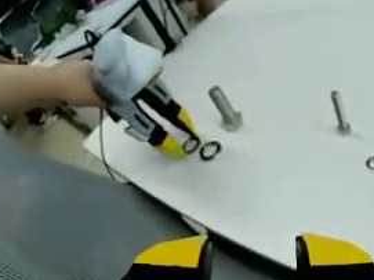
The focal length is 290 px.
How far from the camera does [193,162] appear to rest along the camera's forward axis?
417 millimetres

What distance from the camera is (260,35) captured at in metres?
0.584

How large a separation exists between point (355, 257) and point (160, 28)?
3.430 feet

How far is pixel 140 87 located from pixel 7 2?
5495mm

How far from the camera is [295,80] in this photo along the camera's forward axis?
418mm

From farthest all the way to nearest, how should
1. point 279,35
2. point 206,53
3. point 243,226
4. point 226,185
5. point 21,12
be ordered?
point 21,12, point 206,53, point 279,35, point 226,185, point 243,226

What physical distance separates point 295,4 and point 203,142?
434mm

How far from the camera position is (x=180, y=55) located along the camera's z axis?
28.52 inches

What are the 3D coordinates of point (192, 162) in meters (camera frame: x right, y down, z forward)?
(0.008, 0.032, 0.419)

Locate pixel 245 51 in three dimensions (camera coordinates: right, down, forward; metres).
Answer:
(0.115, -0.178, 0.563)

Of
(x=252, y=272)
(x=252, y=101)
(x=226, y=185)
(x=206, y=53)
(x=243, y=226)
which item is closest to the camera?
(x=252, y=272)

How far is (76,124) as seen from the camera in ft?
10.155

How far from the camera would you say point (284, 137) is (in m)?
0.355

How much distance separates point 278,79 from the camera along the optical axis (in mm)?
444

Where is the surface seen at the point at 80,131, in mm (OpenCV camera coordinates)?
(-1101, -64, 2881)

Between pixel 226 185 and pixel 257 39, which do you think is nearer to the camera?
pixel 226 185

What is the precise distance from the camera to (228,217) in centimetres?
32.0

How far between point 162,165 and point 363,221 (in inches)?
11.90

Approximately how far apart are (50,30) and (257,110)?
3.648m

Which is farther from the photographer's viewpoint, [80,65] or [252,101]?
[252,101]

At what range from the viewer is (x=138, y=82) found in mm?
333

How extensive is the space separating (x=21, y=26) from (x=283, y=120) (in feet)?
17.845

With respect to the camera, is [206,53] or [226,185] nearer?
[226,185]
